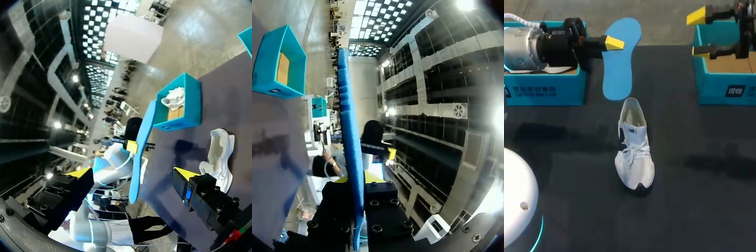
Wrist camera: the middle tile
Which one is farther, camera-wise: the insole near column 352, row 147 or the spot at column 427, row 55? spot at column 427, row 55
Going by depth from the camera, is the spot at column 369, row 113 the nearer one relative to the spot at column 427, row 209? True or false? false
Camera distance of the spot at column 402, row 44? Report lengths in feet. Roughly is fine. 20
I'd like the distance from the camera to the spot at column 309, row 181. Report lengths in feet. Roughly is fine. 7
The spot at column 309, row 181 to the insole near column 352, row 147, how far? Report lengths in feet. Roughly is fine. 10
